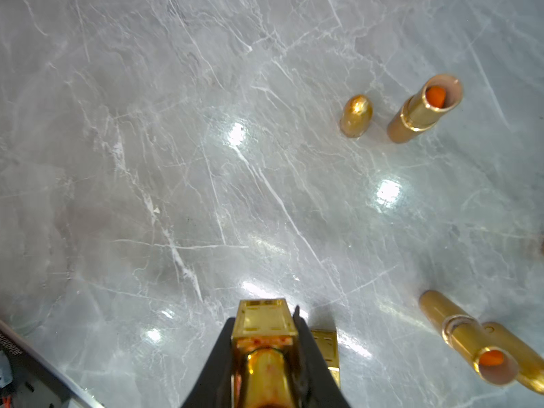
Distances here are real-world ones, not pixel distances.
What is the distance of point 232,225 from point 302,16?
163 millimetres

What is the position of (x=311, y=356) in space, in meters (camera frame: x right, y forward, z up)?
(0.012, 0.074, -0.045)

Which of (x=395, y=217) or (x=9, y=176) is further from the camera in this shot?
(x=9, y=176)

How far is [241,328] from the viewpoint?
0.271 feet

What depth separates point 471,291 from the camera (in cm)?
15.7

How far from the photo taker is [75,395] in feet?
0.78

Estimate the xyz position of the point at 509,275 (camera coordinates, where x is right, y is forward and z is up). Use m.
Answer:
(0.152, 0.152, -0.042)

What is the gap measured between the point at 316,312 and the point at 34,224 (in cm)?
30.7

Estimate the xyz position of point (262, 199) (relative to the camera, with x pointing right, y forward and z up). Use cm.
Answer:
(-0.8, 18.6, 0.4)

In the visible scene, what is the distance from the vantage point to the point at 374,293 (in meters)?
0.17

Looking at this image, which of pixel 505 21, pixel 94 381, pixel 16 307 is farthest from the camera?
pixel 16 307

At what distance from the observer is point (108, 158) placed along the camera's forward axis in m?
0.22

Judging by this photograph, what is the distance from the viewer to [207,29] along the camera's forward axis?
0.630 feet

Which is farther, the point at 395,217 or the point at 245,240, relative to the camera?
the point at 245,240

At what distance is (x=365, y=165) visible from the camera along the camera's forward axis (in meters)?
0.17

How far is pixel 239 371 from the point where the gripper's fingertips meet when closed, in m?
0.02

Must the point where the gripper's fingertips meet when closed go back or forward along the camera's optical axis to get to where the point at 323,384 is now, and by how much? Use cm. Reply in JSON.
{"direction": "back", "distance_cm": 3.2}

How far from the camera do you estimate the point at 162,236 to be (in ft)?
0.68

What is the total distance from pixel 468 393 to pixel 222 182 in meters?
0.22

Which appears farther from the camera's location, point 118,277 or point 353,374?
point 118,277

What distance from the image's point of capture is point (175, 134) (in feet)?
0.66

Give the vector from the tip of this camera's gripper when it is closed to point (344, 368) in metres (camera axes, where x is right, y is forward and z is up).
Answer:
(0.057, 0.080, -0.066)

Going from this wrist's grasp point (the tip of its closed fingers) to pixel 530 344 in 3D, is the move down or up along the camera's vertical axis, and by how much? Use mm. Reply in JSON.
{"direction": "down", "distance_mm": 34}

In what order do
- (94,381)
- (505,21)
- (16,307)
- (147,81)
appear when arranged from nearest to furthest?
(505,21)
(147,81)
(94,381)
(16,307)

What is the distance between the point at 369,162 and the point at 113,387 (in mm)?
307

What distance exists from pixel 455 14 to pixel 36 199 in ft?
1.33

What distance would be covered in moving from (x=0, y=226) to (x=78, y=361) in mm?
172
